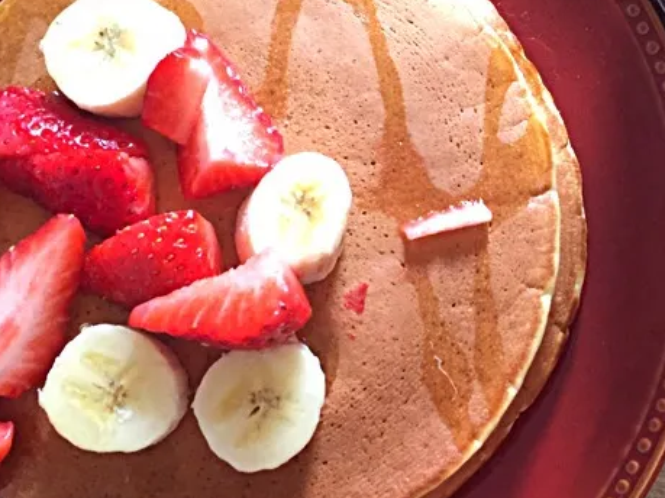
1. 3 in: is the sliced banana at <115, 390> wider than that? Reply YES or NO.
NO
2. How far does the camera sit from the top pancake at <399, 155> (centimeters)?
38.4 cm
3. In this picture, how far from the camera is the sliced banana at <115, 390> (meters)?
0.369 m
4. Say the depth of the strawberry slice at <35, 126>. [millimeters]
373 mm
